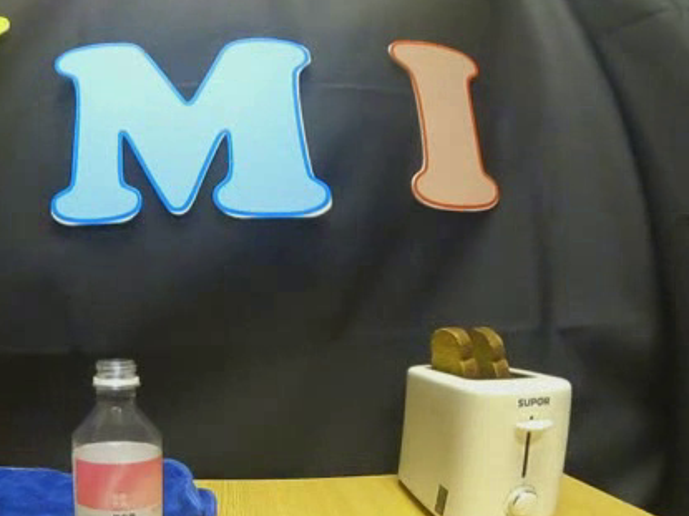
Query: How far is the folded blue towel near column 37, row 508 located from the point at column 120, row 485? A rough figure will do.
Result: Approximately 19 cm
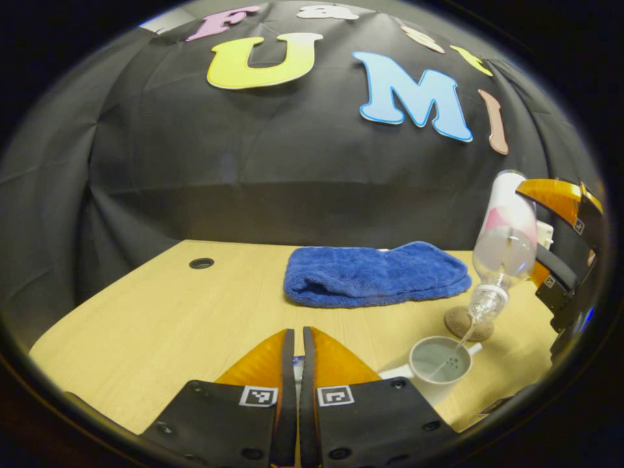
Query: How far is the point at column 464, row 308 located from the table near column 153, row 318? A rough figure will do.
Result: Approximately 51 cm
